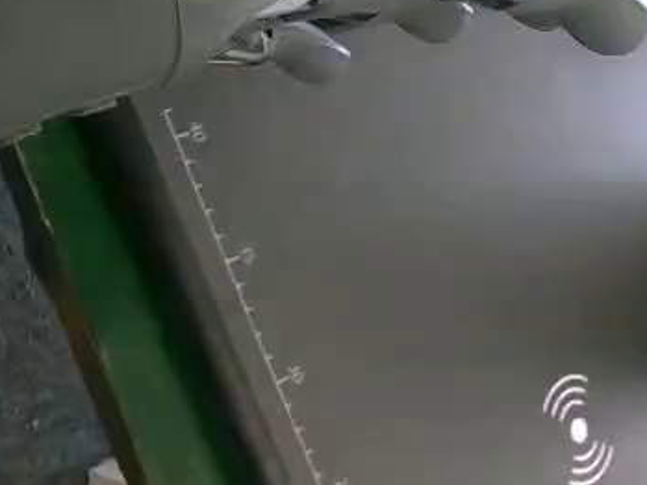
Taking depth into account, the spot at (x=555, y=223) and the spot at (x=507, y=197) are 0.031m apart.
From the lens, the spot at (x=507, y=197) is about 0.347m away.
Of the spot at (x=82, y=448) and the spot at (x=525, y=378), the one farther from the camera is the spot at (x=82, y=448).
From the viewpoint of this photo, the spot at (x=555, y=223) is 0.359m away.
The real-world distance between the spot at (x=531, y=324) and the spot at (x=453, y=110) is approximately 0.100m.
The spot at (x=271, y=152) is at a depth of 0.294m.
